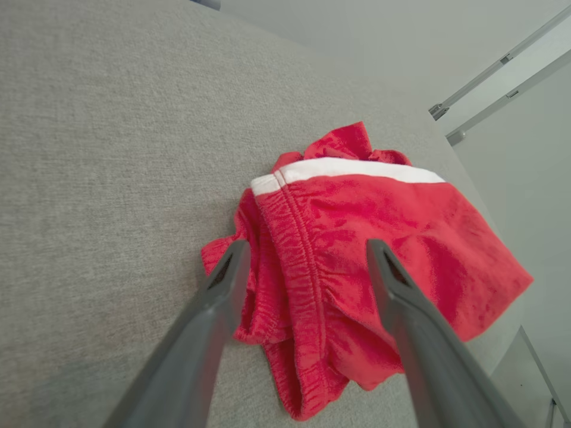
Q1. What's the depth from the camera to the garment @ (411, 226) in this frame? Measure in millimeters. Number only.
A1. 163

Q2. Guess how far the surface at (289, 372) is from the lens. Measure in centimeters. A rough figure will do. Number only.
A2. 16

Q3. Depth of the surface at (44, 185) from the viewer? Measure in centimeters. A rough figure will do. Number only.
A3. 15

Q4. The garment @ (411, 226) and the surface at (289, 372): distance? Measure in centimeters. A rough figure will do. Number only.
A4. 11

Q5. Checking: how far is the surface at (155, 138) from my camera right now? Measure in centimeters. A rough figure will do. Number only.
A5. 19

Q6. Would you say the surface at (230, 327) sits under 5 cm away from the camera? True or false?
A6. False.

